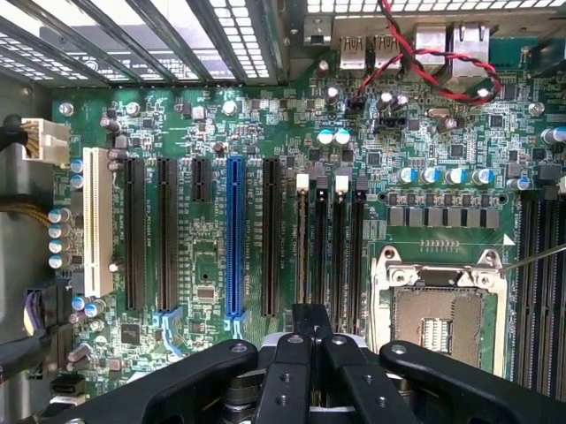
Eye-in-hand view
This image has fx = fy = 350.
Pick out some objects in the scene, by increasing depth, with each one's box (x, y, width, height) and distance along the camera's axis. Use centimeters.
1. black PCIe slot: [295, 191, 14, 112], 18.1 cm
2. silver capacitor: [541, 126, 25, 18], 18.5 cm
3. silver capacitor: [376, 92, 18, 18], 18.6 cm
4. silver capacitor: [325, 87, 14, 18], 18.8 cm
5. black RAM slot: [514, 199, 52, 201], 19.6 cm
6. white PCI slot: [83, 148, 30, 149], 19.7 cm
7. black PCIe slot: [311, 189, 17, 115], 19.7 cm
8. black PCIe slot: [262, 158, 19, 158], 19.8 cm
9. blue PCIe slot: [226, 156, 19, 162], 19.8 cm
10. black RAM slot: [191, 157, 21, 46], 19.9 cm
11. green motherboard: [53, 40, 511, 357], 20.0 cm
12. black RAM slot: [348, 190, 18, 145], 20.0 cm
13. black PCIe slot: [330, 193, 17, 139], 20.0 cm
14. black PCIe slot: [157, 158, 22, 154], 20.2 cm
15. silver capacitor: [49, 238, 22, 16], 20.6 cm
16. silver capacitor: [48, 223, 24, 15], 20.7 cm
17. black PCIe slot: [124, 158, 23, 153], 20.7 cm
18. silver capacitor: [84, 299, 22, 19], 20.7 cm
19. silver capacitor: [67, 343, 24, 19], 21.2 cm

